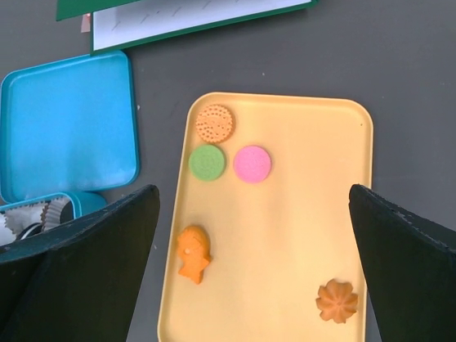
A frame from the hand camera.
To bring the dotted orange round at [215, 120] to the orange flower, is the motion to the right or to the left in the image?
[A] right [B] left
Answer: A
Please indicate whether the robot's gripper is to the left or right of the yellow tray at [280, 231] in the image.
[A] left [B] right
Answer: A
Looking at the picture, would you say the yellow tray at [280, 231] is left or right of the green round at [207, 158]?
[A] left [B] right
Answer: B
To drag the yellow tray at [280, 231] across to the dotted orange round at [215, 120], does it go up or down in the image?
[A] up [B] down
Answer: A
